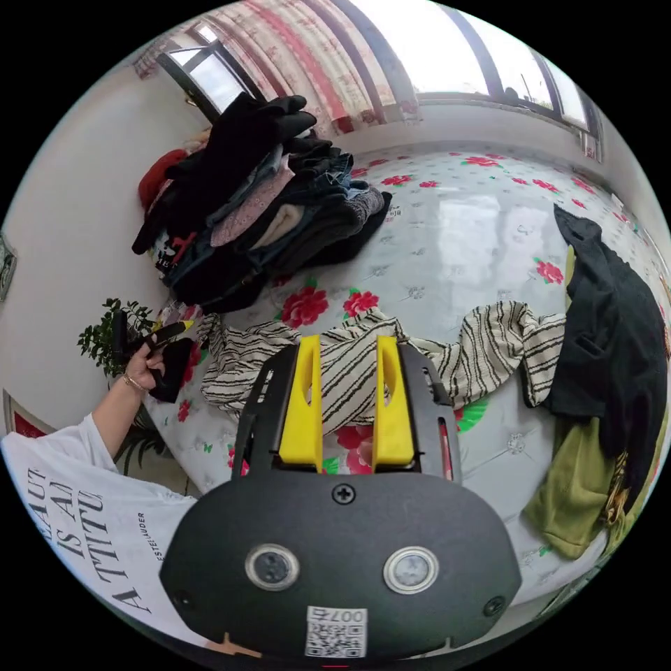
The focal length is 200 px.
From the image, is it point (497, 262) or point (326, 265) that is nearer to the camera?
point (497, 262)

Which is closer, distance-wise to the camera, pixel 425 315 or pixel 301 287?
pixel 425 315

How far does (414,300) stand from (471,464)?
308mm

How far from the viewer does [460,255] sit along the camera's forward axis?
14.94 inches

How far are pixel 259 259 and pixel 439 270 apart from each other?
489mm

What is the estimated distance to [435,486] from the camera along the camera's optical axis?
0.142 feet

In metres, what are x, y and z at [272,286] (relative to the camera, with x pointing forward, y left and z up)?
(0.597, 0.206, 0.180)

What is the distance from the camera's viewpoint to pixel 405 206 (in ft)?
1.804

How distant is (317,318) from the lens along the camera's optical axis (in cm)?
45.4

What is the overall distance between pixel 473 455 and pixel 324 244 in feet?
1.680

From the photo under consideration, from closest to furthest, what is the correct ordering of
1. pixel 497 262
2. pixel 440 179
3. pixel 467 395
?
1. pixel 467 395
2. pixel 497 262
3. pixel 440 179

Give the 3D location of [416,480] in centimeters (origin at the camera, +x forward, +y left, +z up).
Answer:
(4.6, -2.3, -4.0)

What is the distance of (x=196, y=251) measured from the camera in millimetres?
455

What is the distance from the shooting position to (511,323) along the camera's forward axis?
0.264 meters

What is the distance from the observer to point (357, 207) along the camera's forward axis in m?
0.357

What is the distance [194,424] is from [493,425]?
699mm

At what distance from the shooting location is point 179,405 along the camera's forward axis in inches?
20.77

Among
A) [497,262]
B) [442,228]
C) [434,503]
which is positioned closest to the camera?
[434,503]

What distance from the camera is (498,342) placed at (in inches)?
10.16

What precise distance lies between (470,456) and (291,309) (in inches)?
19.50

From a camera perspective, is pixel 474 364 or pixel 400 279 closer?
pixel 474 364

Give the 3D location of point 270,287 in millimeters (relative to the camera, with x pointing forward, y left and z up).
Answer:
(602, 218, 180)

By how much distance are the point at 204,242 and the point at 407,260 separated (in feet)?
1.810
